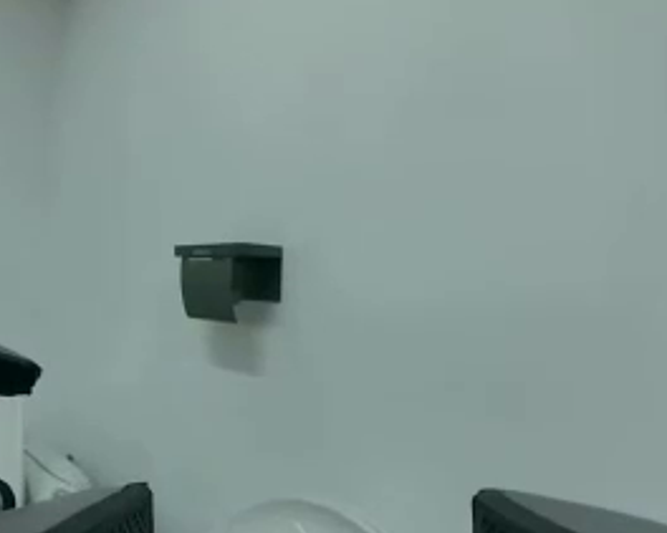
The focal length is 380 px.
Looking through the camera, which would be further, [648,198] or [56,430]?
[56,430]

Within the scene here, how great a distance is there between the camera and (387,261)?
1.914ft

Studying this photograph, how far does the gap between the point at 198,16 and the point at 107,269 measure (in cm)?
71.2

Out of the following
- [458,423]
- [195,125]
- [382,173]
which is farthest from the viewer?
[195,125]

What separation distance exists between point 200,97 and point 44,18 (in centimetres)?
120.2

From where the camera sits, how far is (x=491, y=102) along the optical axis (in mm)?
520

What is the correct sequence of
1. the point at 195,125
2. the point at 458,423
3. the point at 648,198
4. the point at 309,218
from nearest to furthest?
1. the point at 648,198
2. the point at 458,423
3. the point at 309,218
4. the point at 195,125

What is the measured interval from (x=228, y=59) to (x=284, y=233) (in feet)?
1.415

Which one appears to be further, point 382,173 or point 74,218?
point 74,218

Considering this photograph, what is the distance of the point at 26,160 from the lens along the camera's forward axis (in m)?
1.211

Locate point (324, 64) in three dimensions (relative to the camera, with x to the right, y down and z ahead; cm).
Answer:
(-1.3, -36.6, 65.7)

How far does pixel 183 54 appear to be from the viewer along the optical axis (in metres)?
0.856

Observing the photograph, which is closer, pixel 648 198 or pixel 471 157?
pixel 648 198

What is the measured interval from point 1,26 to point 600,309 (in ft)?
6.622

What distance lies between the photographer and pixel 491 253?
0.512m

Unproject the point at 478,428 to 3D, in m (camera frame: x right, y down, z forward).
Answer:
(0.211, 0.227, 0.499)

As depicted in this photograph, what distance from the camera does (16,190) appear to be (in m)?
1.179

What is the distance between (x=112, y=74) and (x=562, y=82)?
118.8cm

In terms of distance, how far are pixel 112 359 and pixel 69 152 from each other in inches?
29.72

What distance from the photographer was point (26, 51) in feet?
3.874

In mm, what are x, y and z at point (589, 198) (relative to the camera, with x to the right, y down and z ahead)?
(335, -95, 454)

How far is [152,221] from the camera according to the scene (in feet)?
2.857

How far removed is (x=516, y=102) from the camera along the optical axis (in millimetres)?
503
